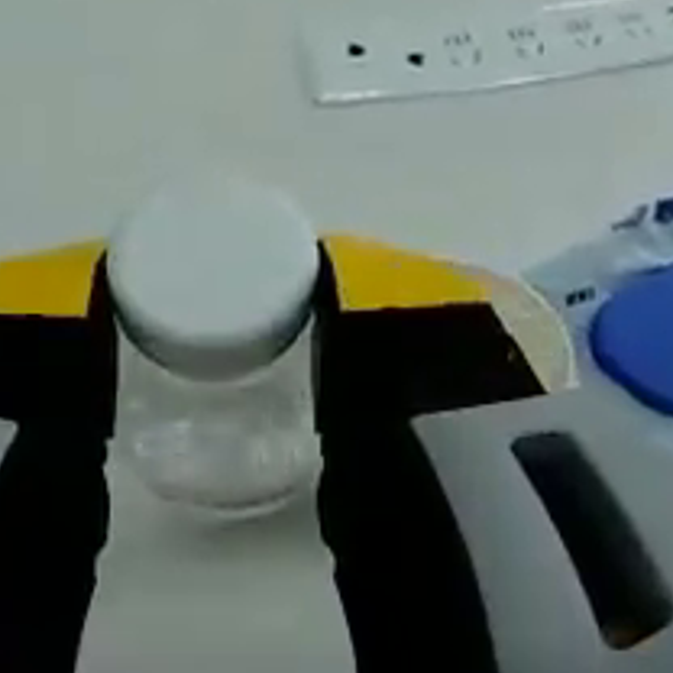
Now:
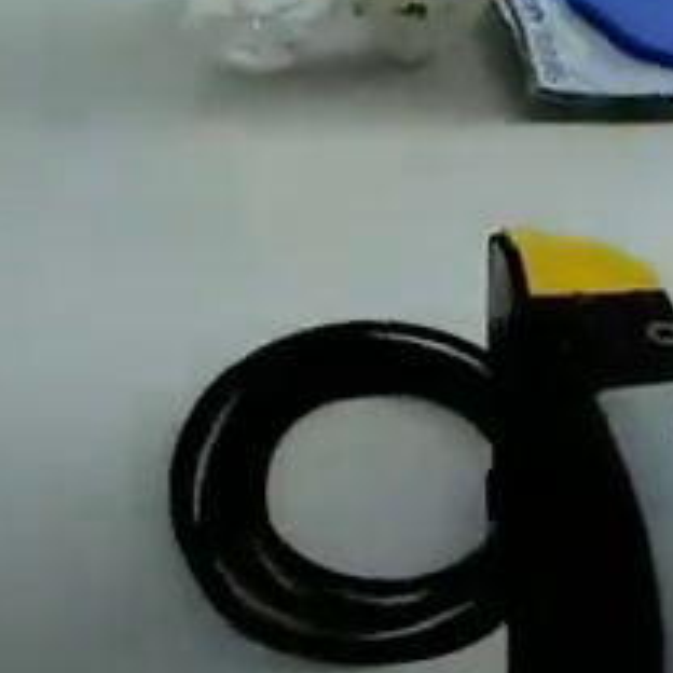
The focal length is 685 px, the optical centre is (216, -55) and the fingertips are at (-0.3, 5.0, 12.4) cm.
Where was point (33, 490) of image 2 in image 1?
out of view
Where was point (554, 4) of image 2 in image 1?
[582, 370]
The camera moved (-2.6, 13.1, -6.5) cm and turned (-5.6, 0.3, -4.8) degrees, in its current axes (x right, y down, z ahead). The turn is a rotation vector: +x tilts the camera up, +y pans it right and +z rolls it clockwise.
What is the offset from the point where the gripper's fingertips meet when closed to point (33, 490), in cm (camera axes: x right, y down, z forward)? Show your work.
Same point in image 1: out of view, so can't triangulate
Depth by eye: about 13.9 cm
Right of the camera: about -5.0 cm
Down from the camera: about 15.0 cm
Offset = (right, down, depth) - fingertips = (-5.0, 15.0, 13.9) - (-0.3, 5.0, 12.4) = (-4.7, 10.0, 1.5) cm
Would the fingertips close on that exact spot? no
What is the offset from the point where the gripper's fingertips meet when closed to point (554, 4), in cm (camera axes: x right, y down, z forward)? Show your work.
Same point in image 1: (582, 370)
Lens distortion: too large to triangulate
Depth by eye: about 28.1 cm
Right of the camera: about 15.3 cm
Down from the camera: about 2.7 cm
Offset = (right, down, depth) - fingertips = (15.3, 2.7, 28.1) - (-0.3, 5.0, 12.4) = (15.6, -2.3, 15.7) cm
Would the fingertips close on that exact spot? no
